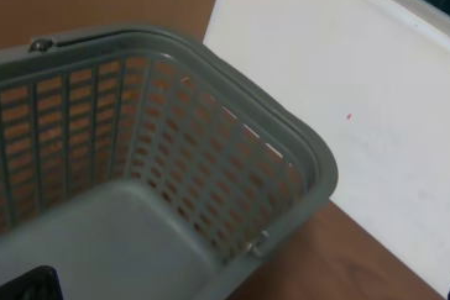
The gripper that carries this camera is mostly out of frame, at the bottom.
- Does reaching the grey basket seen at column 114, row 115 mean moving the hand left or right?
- Left
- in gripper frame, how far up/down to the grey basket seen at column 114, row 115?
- 10.8 centimeters down
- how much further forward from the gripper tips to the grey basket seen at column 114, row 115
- 39.2 centimeters
